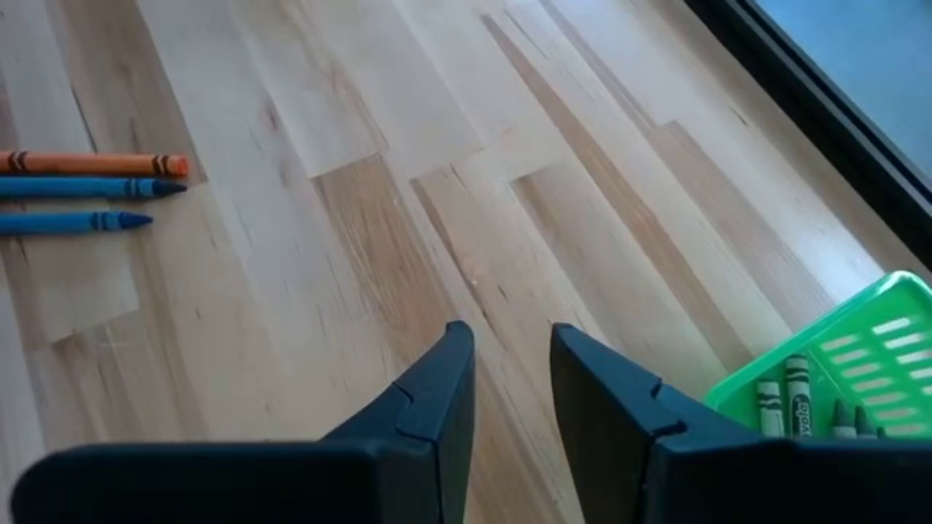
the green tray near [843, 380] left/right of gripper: Right.
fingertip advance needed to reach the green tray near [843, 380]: 90 mm.
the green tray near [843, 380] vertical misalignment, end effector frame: 73 mm down.
